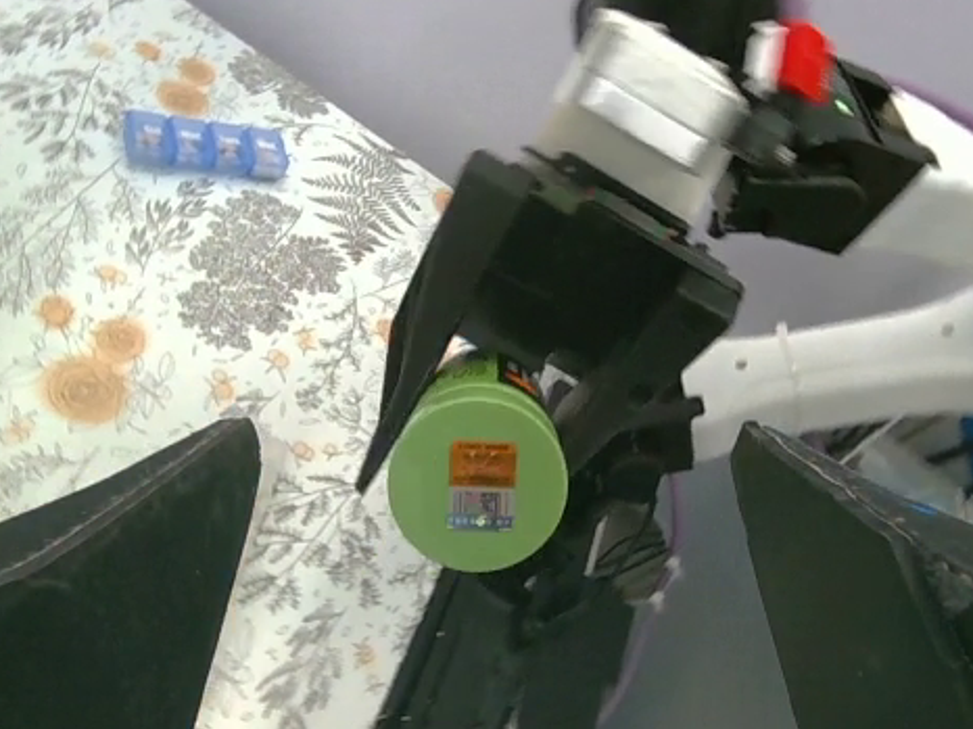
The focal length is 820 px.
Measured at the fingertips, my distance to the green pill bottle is 0.08 m.
